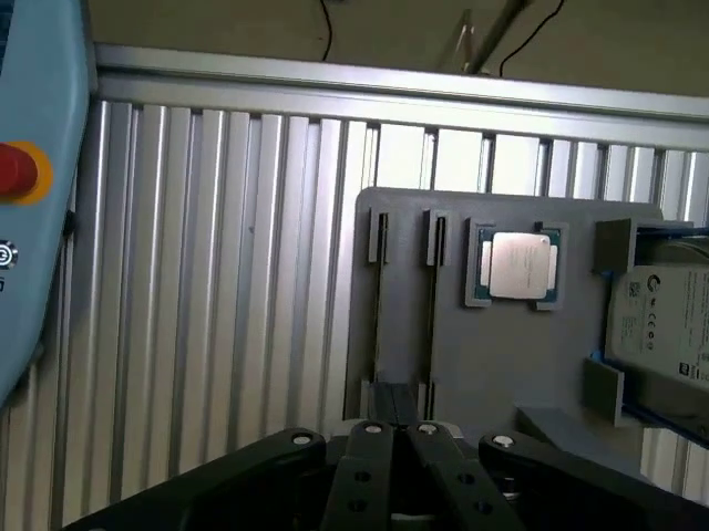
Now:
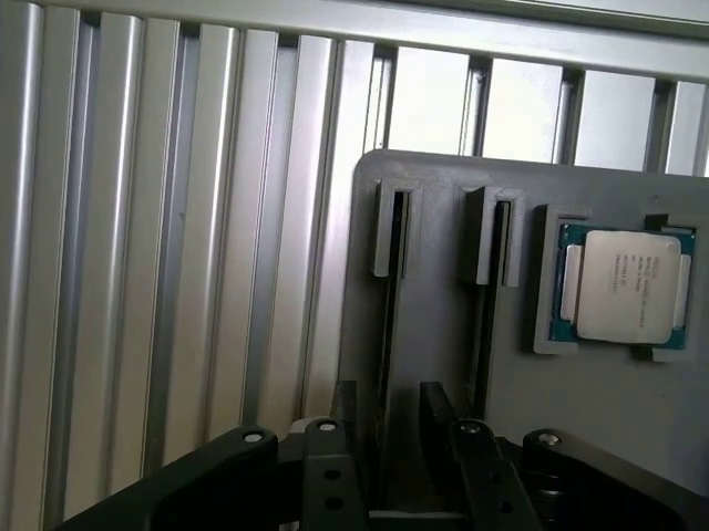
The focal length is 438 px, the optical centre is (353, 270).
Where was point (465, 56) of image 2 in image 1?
[422, 128]
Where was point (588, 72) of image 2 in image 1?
[498, 135]
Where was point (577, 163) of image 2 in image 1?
[493, 190]
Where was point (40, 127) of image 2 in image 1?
[167, 179]
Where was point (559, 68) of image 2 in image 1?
[480, 133]
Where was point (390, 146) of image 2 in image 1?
[377, 184]
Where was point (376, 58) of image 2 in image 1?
[368, 130]
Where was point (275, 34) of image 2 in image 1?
[306, 119]
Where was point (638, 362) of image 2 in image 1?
[532, 312]
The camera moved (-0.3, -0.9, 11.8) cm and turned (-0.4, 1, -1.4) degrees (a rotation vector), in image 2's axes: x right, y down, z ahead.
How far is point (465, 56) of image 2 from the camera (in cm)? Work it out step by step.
Same point in image 1: (422, 128)
Lens distortion: small
Corrected for the turn = (422, 128) rotated by (0.4, -1, 1.4) degrees = (418, 127)
Parallax in y = 127 - 56 = 71 px
Pixels from centre = 127 - 270 = -143 px
Depth = (focal length * move down - pixels from centre * move ahead) / parallax = (438 * (-0.9) - (-143) * 11.8) / 71 = (-394.2 - (-1687.4)) / 71 = 1293.2 / 71 = 18.2 cm
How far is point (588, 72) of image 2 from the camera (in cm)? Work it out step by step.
Same point in image 1: (498, 135)
Lens distortion: small
Corrected for the turn = (498, 135) rotated by (0.4, -1, 1.4) degrees = (493, 136)
Parallax in x = 493 - 588 = -95 px
Pixels from centre = 493 - 353 = 140 px
Depth = (focal length * move right - pixels from centre * move ahead) / parallax = (438 * (-0.3) - 140 * 11.8) / (-95) = (-131.4 - 1652) / (-95) = -1783.4 / (-95) = 18.8 cm
